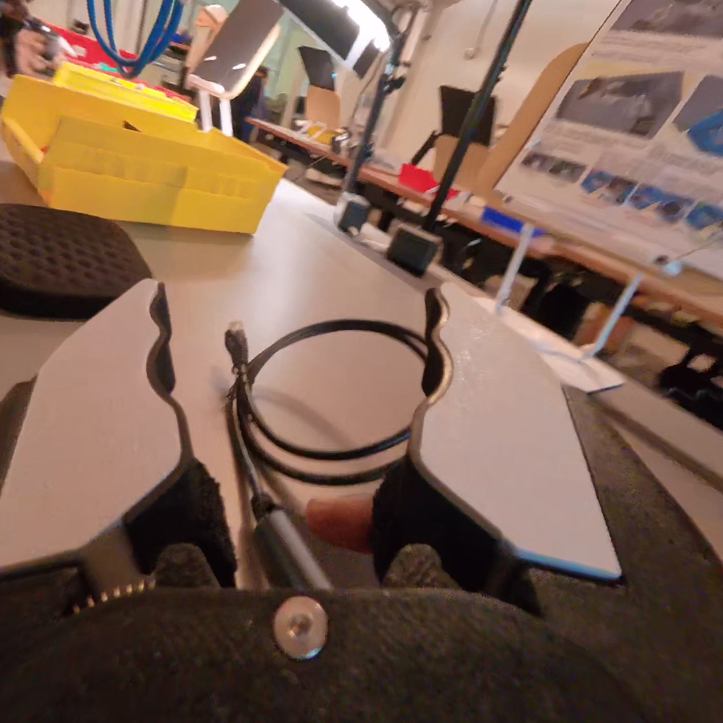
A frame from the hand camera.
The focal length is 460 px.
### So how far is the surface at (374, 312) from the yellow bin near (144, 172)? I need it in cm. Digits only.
30.1

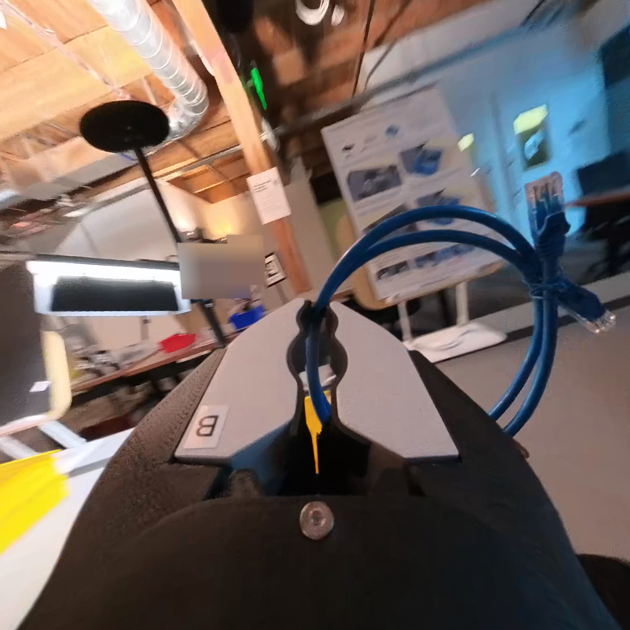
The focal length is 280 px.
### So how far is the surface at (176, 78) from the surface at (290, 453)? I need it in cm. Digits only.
310.6

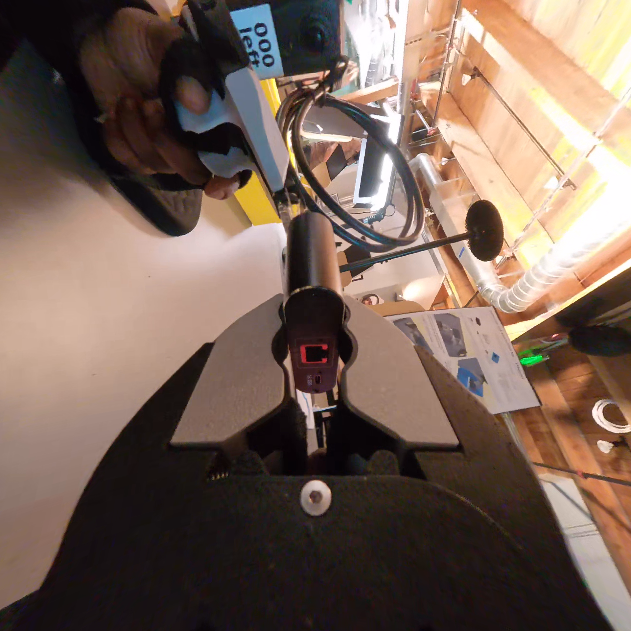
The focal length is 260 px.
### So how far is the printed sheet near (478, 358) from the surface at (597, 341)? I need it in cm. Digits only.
258.0

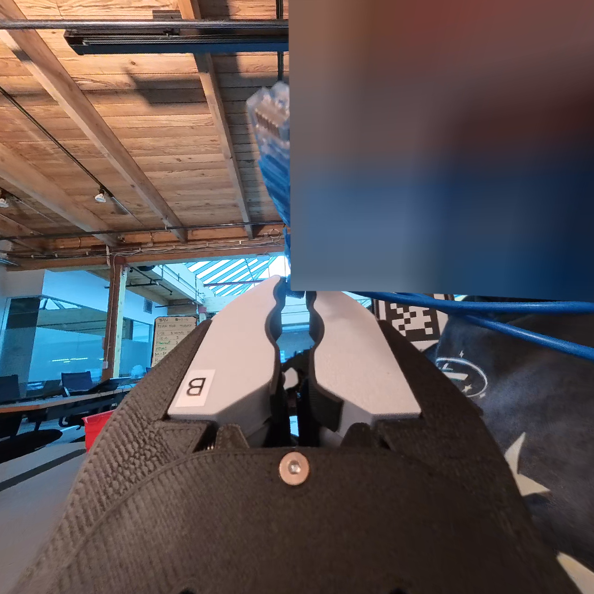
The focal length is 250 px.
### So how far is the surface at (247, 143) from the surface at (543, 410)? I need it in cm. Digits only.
353.6

